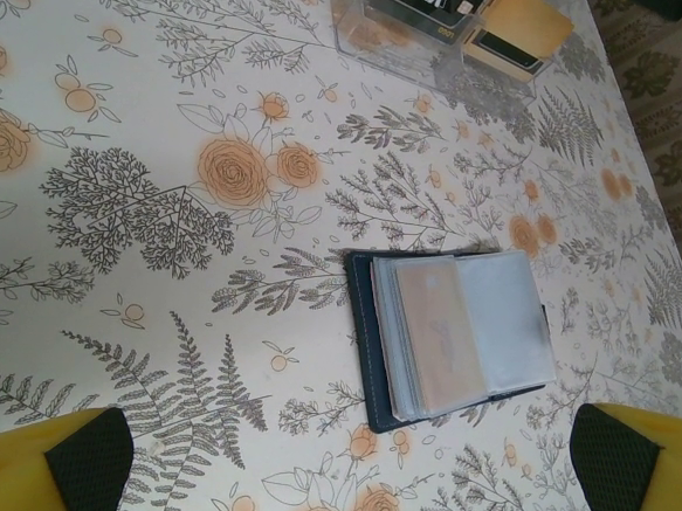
| the bench at x=138, y=119 z distance from camera (millimetres) | 224 |
| the surface at x=672, y=327 camera distance (millimetres) | 516 |
| the surface at x=169, y=20 or the surface at x=514, y=19 in front | surface at x=169, y=20 |
| nearest to cam (the surface at x=174, y=443|the surface at x=177, y=109) | surface at x=174, y=443 |
| the surface at x=262, y=172 depth (millimetres) | 257 |
| the surface at x=470, y=491 depth (millimetres) | 279 |
| est. distance the surface at x=262, y=172 to the surface at x=514, y=19 (millimetres) | 250 |
| the bench at x=138, y=119 ↔ the surface at x=174, y=443 distance (millimetres) | 153 |
